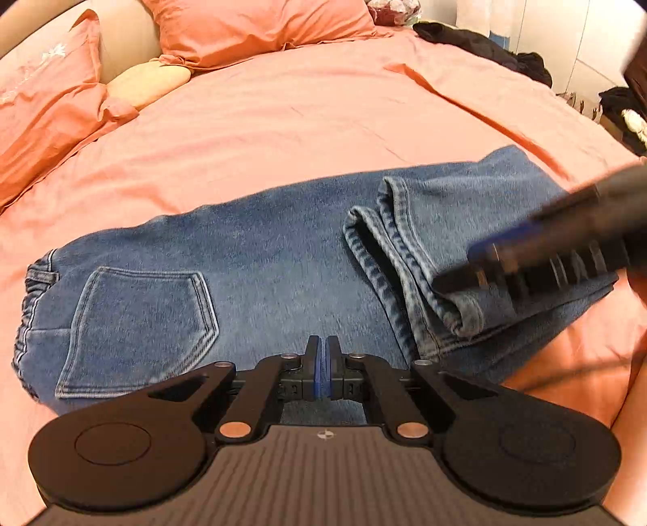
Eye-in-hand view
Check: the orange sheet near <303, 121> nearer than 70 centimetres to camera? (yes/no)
yes

